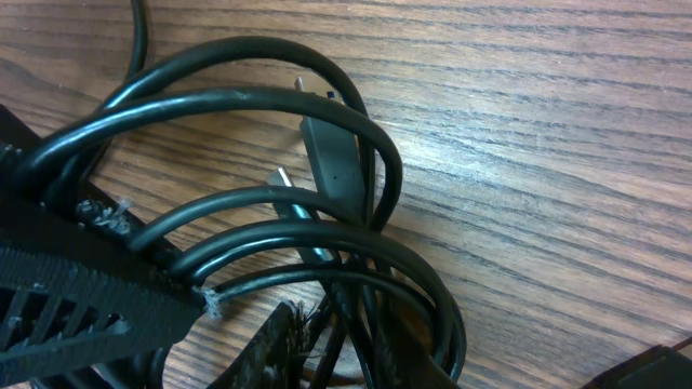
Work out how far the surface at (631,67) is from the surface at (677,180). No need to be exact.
Approximately 0.04m.
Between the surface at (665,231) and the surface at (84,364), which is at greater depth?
The surface at (665,231).
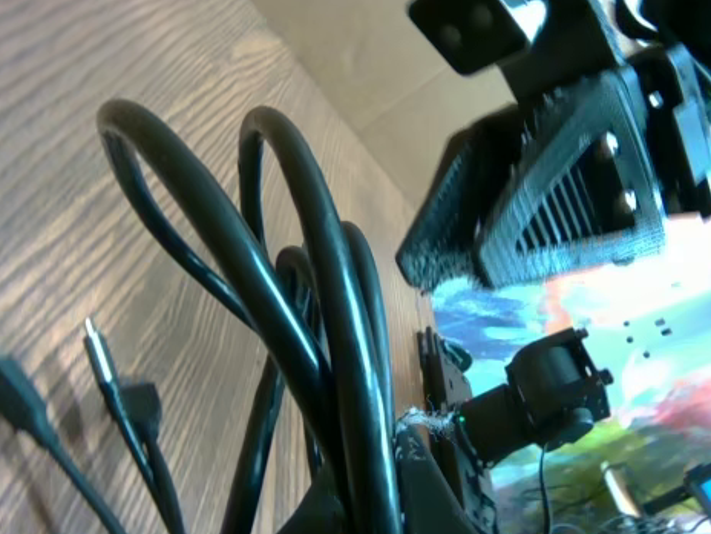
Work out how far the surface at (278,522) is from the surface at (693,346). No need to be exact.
Approximately 0.35m.
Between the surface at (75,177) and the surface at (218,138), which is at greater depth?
The surface at (218,138).
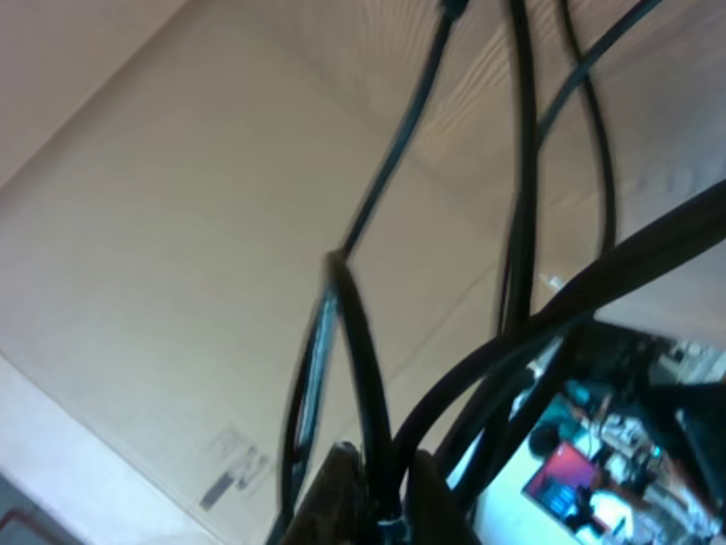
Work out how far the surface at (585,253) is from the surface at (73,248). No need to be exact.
Approximately 0.78m.
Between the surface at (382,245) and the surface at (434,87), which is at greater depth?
The surface at (382,245).
